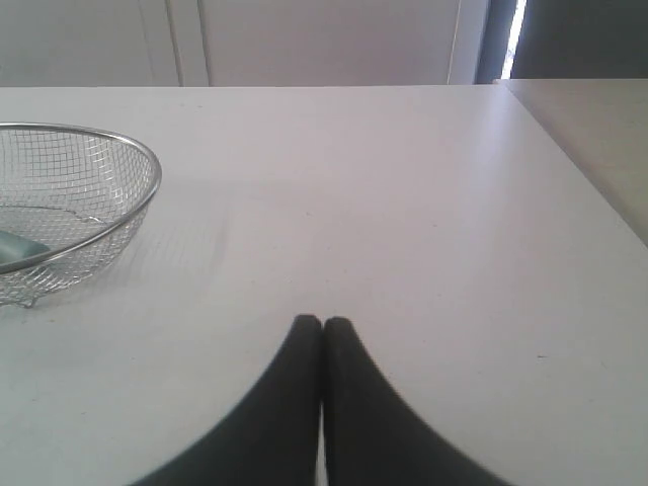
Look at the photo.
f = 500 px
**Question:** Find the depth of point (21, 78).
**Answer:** 100.5 centimetres

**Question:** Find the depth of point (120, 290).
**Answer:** 36.2 centimetres

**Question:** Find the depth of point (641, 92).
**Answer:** 67.9 centimetres

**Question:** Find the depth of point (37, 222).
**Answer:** 42.7 centimetres

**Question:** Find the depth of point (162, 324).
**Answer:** 33.4 centimetres

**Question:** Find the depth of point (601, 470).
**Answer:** 25.1 centimetres

